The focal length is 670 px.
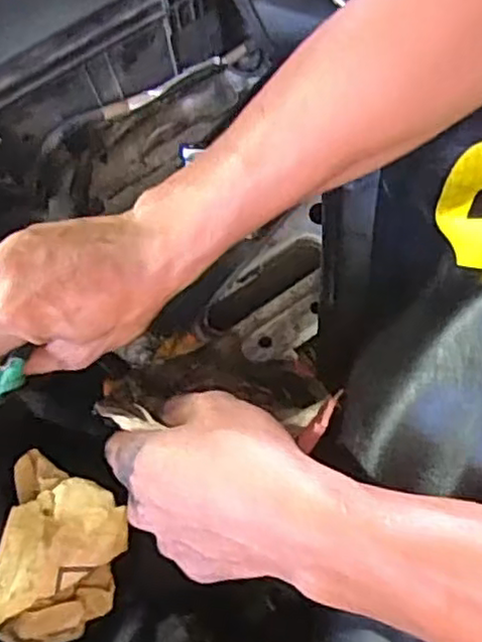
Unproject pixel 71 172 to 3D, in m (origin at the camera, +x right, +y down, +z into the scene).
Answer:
(-0.135, -0.118, 0.524)

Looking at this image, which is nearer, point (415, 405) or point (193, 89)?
point (415, 405)

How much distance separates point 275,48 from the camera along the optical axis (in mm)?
449

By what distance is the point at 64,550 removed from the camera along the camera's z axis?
0.388 metres

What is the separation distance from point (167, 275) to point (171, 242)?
22 mm

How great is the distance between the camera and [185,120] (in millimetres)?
575

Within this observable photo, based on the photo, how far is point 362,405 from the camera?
1.244 ft

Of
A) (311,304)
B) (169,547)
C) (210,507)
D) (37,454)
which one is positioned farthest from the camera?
(311,304)

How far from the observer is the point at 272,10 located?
1.403 feet

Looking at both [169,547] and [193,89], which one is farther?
[193,89]

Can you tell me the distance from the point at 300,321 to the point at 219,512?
24.7 centimetres

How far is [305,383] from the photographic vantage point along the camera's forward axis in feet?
1.628

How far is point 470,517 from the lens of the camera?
29.0cm

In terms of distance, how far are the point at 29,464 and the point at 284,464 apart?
19.1cm

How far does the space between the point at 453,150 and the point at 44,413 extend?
0.355m

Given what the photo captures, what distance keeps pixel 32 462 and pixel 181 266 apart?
0.159 meters

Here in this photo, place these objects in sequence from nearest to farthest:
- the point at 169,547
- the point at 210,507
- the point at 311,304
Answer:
the point at 210,507
the point at 169,547
the point at 311,304

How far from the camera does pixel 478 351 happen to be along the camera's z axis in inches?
12.62

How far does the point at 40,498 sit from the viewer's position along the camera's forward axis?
0.419m

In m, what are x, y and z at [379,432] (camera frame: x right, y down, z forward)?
(0.071, 0.056, 0.351)

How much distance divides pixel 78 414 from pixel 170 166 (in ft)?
0.731

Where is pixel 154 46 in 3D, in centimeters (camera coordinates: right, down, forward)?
(-6.2, -19.7, 46.1)

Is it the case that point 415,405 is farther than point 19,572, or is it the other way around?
point 19,572
